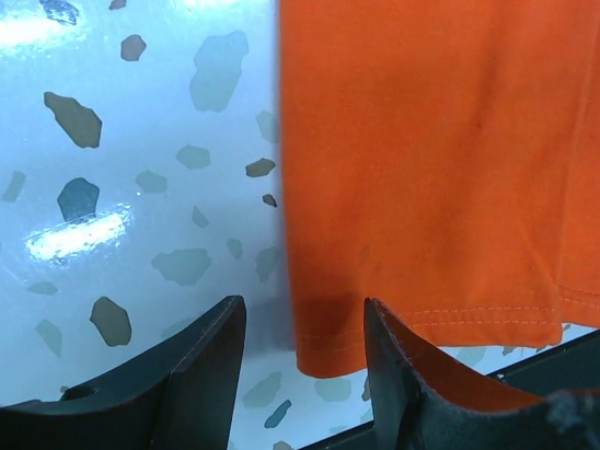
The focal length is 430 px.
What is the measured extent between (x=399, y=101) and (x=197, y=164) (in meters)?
0.074

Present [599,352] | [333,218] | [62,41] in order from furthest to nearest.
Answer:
[599,352] > [333,218] > [62,41]

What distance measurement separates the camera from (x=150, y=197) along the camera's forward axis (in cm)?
14.8

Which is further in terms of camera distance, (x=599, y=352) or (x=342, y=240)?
(x=599, y=352)

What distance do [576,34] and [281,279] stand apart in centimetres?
14.6

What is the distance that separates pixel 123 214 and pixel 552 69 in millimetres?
166

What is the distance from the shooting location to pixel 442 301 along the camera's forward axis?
17.3 cm

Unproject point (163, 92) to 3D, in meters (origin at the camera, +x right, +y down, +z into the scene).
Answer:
(-0.043, -0.042, 0.139)

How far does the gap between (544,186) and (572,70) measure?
0.046m

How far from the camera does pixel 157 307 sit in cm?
16.0

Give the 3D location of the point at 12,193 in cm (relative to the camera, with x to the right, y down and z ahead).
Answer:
(-9.0, -1.0, 13.9)

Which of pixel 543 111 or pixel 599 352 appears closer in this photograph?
pixel 543 111

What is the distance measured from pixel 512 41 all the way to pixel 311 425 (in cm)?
17.9

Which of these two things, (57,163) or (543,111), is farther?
(543,111)

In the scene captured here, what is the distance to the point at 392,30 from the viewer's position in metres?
0.145

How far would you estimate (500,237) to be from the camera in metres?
0.172

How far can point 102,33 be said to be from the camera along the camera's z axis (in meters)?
0.131

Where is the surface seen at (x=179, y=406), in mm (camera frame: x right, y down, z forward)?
(-22, 33, 78)

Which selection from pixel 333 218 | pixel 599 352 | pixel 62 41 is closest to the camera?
pixel 62 41

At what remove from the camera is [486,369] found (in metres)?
0.205

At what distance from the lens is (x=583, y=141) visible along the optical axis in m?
0.170

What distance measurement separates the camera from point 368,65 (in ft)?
0.482

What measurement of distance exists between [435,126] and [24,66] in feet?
0.439
